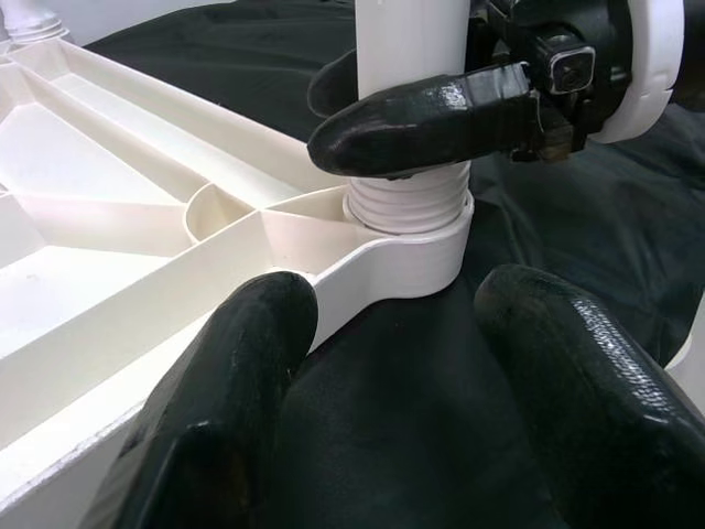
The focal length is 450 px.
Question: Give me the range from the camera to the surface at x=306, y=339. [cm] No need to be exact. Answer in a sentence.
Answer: The estimated depth of the surface at x=306, y=339 from the camera is 10 cm.

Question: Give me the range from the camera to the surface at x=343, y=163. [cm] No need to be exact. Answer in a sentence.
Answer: The estimated depth of the surface at x=343, y=163 from the camera is 12 cm.

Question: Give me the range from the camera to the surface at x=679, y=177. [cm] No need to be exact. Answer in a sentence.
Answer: The estimated depth of the surface at x=679, y=177 from the camera is 22 cm.

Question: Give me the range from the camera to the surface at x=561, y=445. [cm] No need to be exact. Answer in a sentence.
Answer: The estimated depth of the surface at x=561, y=445 from the camera is 7 cm.

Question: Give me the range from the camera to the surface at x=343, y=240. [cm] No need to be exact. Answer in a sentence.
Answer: The estimated depth of the surface at x=343, y=240 from the camera is 16 cm.

